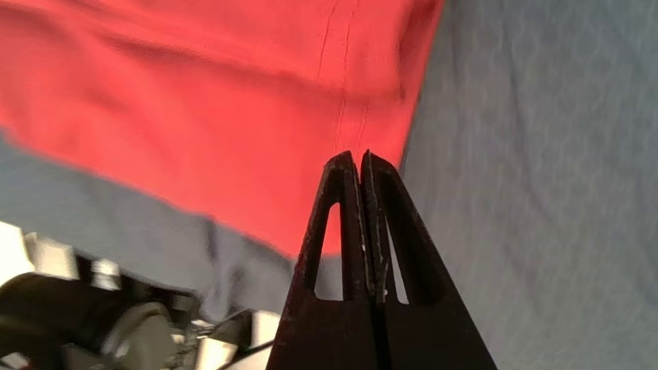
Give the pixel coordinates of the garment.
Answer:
[187,57]

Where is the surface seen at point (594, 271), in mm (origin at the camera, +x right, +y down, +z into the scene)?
(100, 33, 169)

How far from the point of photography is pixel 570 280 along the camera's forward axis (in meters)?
0.172

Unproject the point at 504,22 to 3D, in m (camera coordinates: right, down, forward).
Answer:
(0.051, -0.048, 0.131)

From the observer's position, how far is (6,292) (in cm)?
48.5

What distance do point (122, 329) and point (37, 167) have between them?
0.300 m

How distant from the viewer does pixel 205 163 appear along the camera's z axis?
6.23 inches

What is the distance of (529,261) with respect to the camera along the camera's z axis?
171mm

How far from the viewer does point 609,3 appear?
129 mm

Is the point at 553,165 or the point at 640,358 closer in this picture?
the point at 553,165

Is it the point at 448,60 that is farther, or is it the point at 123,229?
the point at 123,229

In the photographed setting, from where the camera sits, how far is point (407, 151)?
0.155 m

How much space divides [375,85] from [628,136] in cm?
8.5

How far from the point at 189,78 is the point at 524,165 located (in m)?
0.117

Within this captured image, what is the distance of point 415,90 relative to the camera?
139 mm

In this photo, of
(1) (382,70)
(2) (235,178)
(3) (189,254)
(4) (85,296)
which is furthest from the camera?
(4) (85,296)

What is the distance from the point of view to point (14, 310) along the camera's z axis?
0.463 meters

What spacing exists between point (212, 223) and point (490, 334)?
0.439ft
